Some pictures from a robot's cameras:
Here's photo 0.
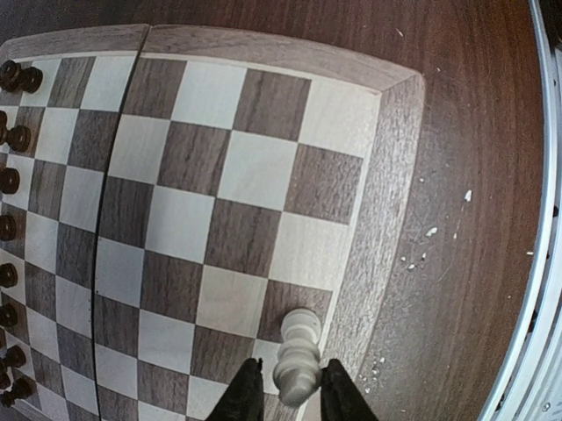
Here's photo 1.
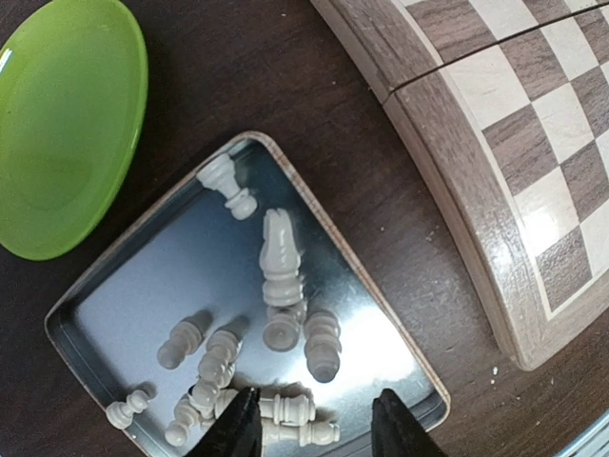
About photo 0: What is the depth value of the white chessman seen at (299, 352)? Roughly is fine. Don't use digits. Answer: Nine centimetres
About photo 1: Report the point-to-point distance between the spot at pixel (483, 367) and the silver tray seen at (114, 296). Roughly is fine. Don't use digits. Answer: Twenty centimetres
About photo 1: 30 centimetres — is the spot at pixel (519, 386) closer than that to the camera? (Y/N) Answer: Y
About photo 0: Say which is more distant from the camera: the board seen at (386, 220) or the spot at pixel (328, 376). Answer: The board seen at (386, 220)
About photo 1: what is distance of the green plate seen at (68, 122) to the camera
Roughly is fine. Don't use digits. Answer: Thirteen centimetres
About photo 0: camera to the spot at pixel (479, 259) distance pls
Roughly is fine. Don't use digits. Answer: Fifteen centimetres
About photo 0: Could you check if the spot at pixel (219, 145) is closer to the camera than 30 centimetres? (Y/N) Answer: Y
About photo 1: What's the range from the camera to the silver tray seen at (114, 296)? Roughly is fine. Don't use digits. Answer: Fifteen centimetres
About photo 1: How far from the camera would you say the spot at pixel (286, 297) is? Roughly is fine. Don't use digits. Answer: Thirteen centimetres
